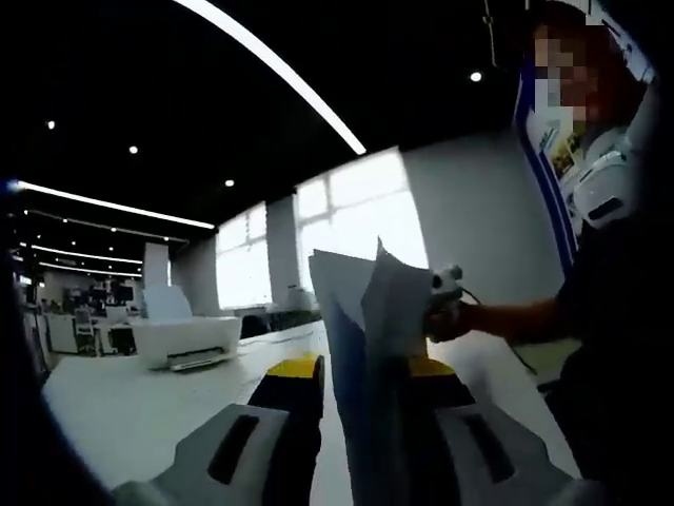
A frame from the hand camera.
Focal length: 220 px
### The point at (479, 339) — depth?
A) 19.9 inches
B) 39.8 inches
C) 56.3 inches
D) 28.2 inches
A)

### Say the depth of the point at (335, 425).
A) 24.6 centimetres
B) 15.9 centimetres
A)

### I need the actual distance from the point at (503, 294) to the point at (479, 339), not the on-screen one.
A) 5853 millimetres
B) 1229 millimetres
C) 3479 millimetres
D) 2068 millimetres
D)

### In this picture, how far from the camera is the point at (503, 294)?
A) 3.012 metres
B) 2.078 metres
B)

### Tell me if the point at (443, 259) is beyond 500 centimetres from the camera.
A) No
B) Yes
A)

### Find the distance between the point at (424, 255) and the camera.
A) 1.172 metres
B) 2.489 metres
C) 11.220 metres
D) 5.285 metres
B)

